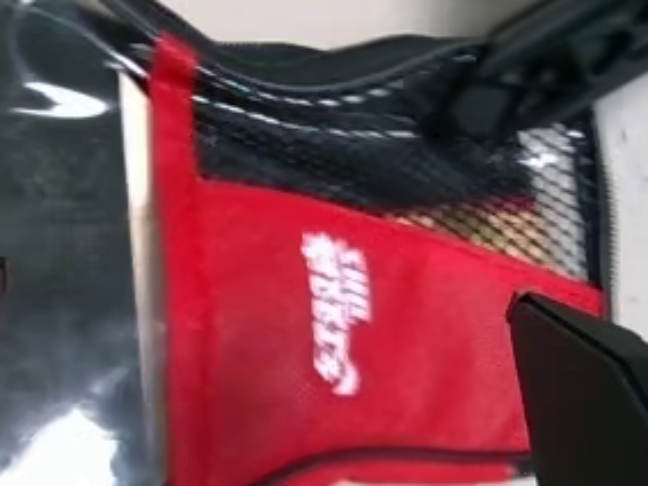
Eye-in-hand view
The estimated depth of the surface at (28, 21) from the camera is 8.9 inches.
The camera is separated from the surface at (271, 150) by 10.0 inches.
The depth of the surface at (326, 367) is 9.2 inches.
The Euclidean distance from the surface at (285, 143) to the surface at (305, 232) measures 1.2 inches.
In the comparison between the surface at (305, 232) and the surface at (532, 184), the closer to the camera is the surface at (305, 232).
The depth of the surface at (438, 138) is 10.9 inches.
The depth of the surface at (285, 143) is 10.1 inches.
